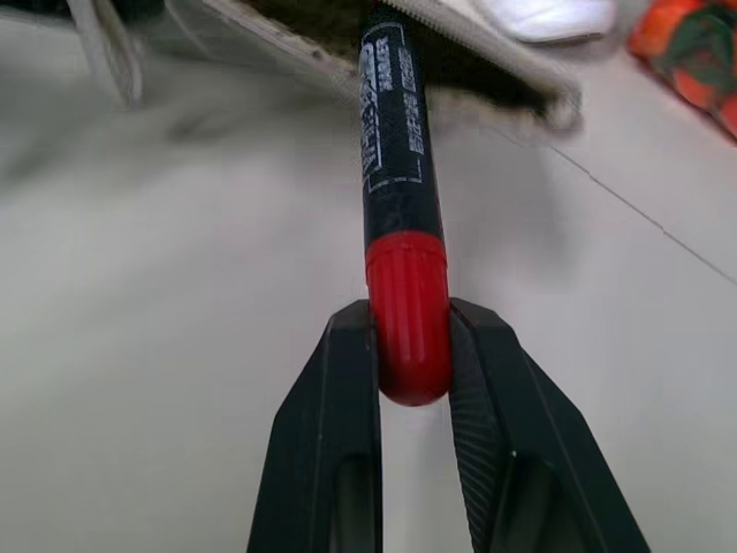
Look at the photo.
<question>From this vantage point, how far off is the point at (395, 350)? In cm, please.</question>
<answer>~8.3 centimetres.</answer>
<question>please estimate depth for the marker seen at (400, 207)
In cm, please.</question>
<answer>~9.9 centimetres.</answer>
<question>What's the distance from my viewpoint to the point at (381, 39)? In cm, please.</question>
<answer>~12.4 centimetres.</answer>
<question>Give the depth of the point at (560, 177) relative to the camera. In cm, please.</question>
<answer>~24.5 centimetres.</answer>
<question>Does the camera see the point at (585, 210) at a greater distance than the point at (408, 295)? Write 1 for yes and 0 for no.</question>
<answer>1</answer>
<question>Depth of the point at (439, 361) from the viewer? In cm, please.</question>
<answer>~8.2 centimetres.</answer>
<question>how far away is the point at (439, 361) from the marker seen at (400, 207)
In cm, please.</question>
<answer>~3.5 centimetres.</answer>
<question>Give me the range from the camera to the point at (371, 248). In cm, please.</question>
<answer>~9.7 centimetres.</answer>
